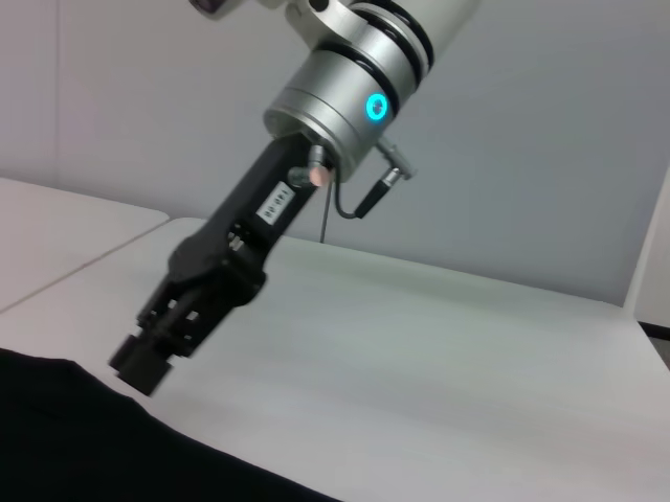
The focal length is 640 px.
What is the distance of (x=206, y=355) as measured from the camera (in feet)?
1.70

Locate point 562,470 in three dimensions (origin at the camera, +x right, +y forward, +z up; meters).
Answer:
(0.160, 0.439, -0.147)

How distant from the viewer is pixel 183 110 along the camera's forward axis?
82.4 centimetres

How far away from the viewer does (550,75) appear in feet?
2.40

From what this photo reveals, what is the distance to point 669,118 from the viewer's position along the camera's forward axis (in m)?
0.73

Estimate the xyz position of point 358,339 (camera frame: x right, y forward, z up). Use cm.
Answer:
(2.8, 58.3, -7.7)

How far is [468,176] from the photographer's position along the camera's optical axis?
78.3cm

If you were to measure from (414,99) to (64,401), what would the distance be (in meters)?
0.53

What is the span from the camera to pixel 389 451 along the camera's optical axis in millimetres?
430

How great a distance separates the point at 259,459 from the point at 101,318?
22.2 centimetres

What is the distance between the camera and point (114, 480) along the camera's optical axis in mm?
348

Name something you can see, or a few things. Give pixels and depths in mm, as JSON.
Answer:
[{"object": "plain grey wall", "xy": [543, 124], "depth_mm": 750}]

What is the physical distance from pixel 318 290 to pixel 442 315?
13.3 cm

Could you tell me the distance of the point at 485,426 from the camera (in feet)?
1.56

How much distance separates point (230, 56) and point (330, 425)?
1.693 ft

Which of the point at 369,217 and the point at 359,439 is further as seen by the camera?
the point at 369,217

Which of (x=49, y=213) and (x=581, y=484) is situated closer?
(x=581, y=484)

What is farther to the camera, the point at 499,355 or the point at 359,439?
the point at 499,355
